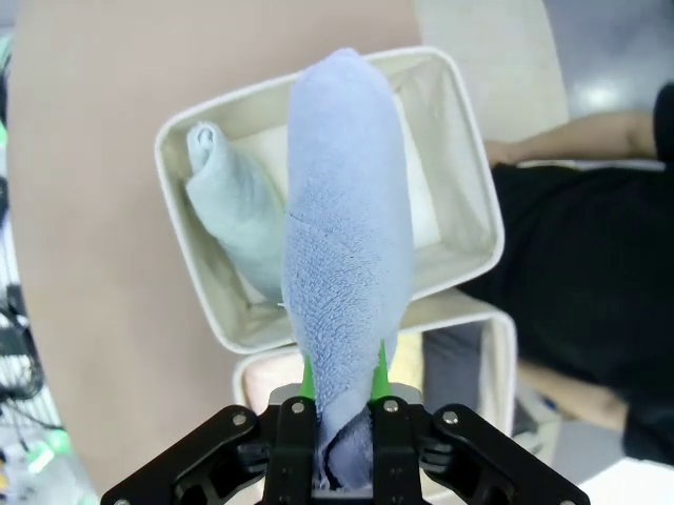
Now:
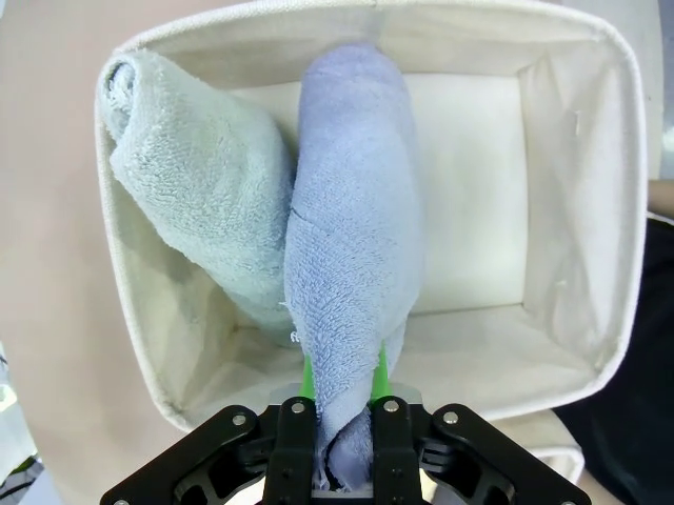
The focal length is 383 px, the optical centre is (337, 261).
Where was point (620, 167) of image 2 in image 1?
[464, 129]
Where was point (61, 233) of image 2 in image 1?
[97, 272]
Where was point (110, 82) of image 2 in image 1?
[199, 138]
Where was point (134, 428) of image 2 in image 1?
[179, 422]
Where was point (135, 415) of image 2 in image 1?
[179, 408]
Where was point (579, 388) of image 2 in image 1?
[482, 266]
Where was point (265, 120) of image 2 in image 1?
[252, 157]
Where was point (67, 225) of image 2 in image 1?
[102, 265]
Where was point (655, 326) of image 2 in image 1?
[551, 232]
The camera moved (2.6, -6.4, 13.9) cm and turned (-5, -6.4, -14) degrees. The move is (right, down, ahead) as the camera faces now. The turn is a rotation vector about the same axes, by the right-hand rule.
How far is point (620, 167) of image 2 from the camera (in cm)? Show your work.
Match in image 1: (464, 129)
Lens distortion: too large to triangulate
Depth ≈ 17.1 cm
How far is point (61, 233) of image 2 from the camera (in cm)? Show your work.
Match in image 1: (97, 272)
Lens distortion: too large to triangulate
Depth ≈ 31.0 cm
